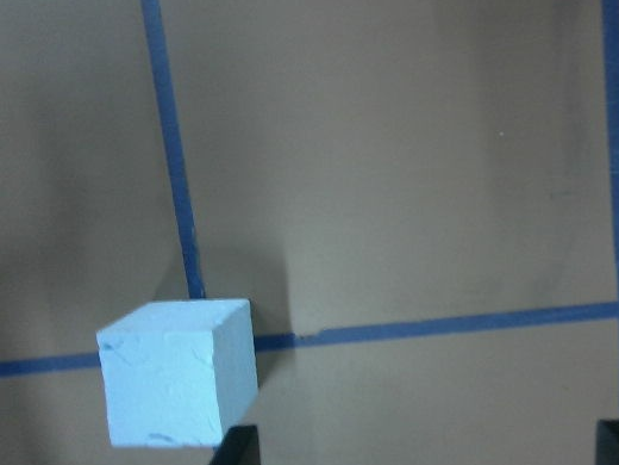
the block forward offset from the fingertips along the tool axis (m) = 0.106
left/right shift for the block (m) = 0.111 left
